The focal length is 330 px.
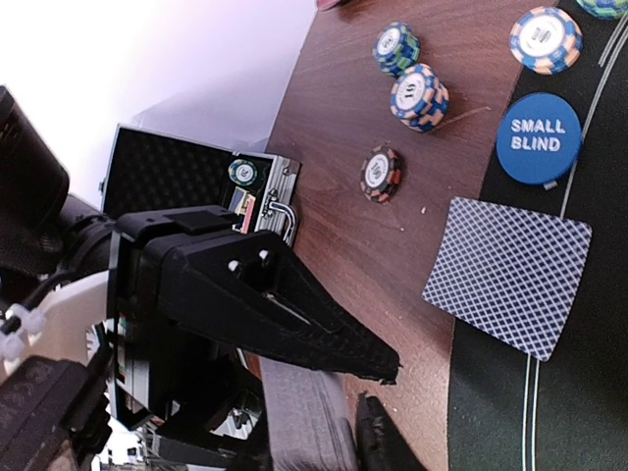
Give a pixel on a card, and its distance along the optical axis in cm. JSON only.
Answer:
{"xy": [510, 275], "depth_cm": 14.2}

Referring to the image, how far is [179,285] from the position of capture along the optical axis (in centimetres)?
9.3

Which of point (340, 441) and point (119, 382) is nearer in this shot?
point (340, 441)

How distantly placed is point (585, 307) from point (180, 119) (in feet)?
1.856

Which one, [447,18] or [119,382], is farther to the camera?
[447,18]

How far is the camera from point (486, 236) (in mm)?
158

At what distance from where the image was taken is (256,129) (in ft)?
1.834

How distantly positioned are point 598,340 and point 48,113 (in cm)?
67.5

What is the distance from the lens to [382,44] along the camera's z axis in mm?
249

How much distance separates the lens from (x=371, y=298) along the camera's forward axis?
0.772ft

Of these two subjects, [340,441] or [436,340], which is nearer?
[340,441]

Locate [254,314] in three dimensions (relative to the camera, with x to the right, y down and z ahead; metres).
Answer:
(-0.019, 0.024, 0.096)

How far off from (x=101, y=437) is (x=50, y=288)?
0.165 ft

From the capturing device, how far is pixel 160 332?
103 millimetres

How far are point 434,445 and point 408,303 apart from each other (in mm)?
91

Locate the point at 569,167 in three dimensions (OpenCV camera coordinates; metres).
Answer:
(0.114, -0.030, 0.119)

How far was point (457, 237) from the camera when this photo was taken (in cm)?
17.5

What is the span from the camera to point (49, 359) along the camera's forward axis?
0.067 meters
